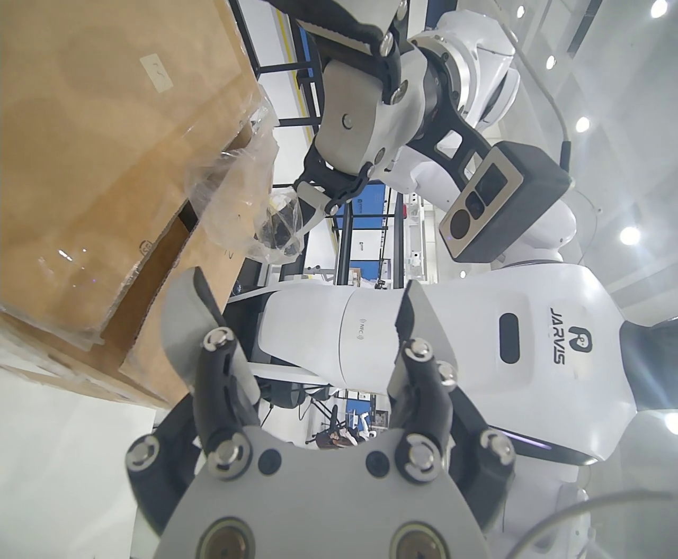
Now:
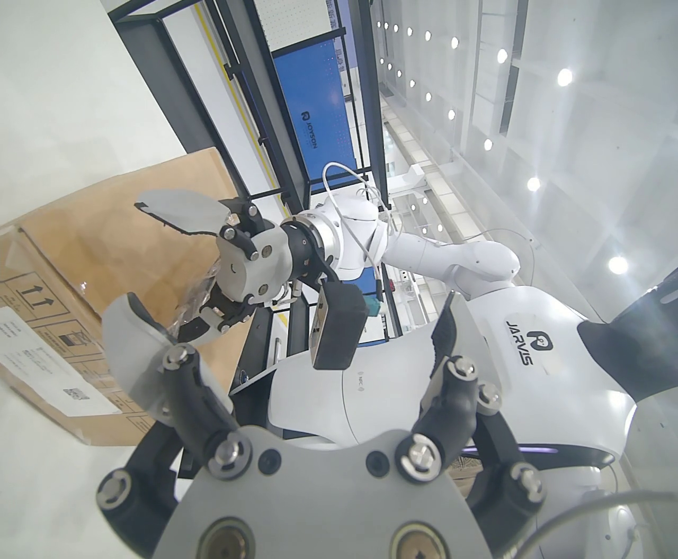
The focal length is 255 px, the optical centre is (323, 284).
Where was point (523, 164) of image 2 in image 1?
[580, 98]
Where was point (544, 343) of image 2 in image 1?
[584, 343]
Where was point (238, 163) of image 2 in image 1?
[245, 16]
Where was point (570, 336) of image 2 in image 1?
[610, 339]
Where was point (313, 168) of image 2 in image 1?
hidden
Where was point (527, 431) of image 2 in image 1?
[529, 424]
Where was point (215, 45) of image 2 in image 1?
out of view
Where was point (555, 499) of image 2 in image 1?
[528, 482]
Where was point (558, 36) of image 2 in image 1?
out of view
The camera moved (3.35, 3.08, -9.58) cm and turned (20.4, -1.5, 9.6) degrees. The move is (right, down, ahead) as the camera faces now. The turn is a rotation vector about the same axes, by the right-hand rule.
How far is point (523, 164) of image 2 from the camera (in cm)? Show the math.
Match in image 1: (580, 98)
Lens distortion: too large to triangulate
Estimated depth ≈ 397.0 cm
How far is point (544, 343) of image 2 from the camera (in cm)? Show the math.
Match in image 1: (584, 343)
Lens distortion: too large to triangulate
Estimated depth ≈ 35.1 cm
